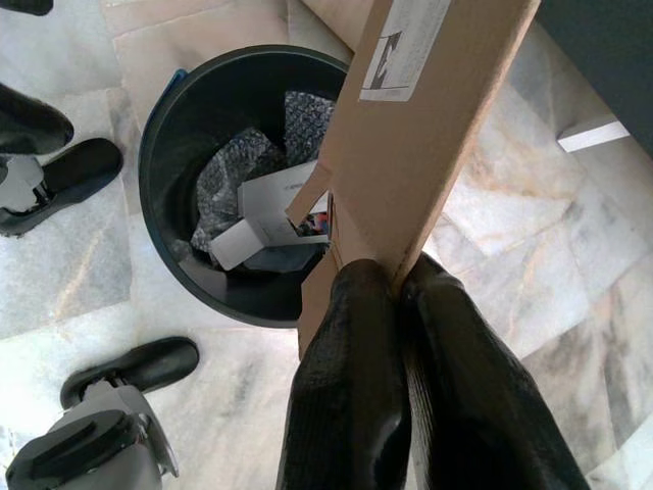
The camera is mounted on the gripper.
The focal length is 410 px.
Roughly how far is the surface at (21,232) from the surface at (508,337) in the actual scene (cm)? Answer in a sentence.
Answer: As the crow flies, the surface at (21,232) to the surface at (508,337) is 85.2 cm.
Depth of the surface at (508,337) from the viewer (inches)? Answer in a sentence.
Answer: The z-distance from the camera to the surface at (508,337) is 32.5 in.
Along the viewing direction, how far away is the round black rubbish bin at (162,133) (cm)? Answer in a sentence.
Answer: From the viewpoint of this photo, the round black rubbish bin at (162,133) is 39.1 cm away.
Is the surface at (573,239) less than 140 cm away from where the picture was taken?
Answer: yes
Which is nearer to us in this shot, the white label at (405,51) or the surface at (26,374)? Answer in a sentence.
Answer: Between the white label at (405,51) and the surface at (26,374), the one that comes first in depth is the white label at (405,51).
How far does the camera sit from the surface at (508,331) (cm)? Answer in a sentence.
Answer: The surface at (508,331) appears at a camera distance of 82.5 cm.
